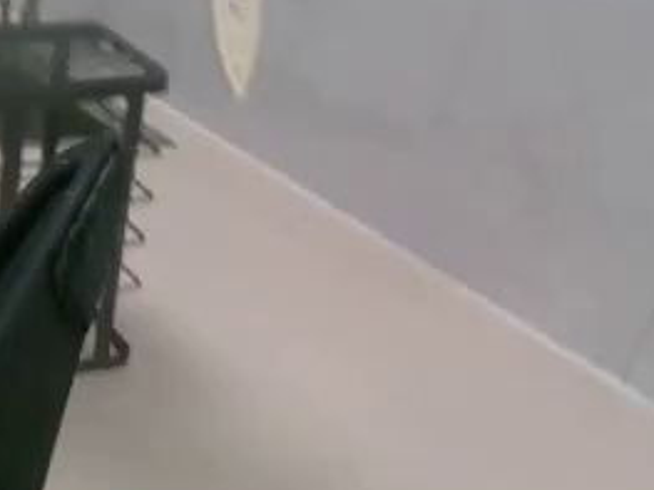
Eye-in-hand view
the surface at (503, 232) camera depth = 0.835 m.
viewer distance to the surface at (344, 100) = 0.987 m.
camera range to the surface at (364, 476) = 0.488 m.
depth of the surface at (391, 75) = 0.945 m.
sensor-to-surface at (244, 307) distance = 0.602 m.
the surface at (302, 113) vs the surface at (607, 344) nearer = The surface at (607, 344).
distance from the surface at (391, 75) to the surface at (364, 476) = 0.570 m.
